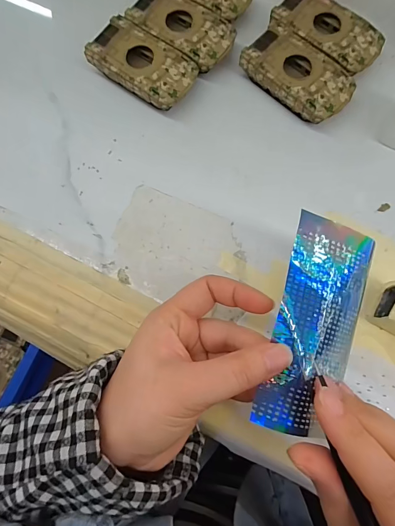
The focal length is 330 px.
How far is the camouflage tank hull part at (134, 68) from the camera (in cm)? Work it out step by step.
Endpoints: (97, 35), (187, 92)
Physical span ≈ 9.6 cm
Apparent span = sqrt((187 - 97)^2 + (92 - 35)^2) = 107 px
Depth = focal length * physical span / apparent span = 330 * 9.6 / 107 = 29.6 cm
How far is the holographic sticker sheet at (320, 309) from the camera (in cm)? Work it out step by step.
Endpoints: (339, 223), (286, 434)
Physical span ≈ 12.3 cm
Apparent span = sqrt((339 - 286)^2 + (434 - 223)^2) = 218 px
Depth = focal length * physical span / apparent span = 330 * 12.3 / 218 = 18.6 cm
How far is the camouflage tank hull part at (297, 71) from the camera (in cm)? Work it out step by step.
Endpoints: (253, 42), (342, 109)
Physical span ≈ 9.9 cm
Apparent span = sqrt((342 - 253)^2 + (109 - 42)^2) = 111 px
Depth = focal length * physical span / apparent span = 330 * 9.9 / 111 = 29.4 cm
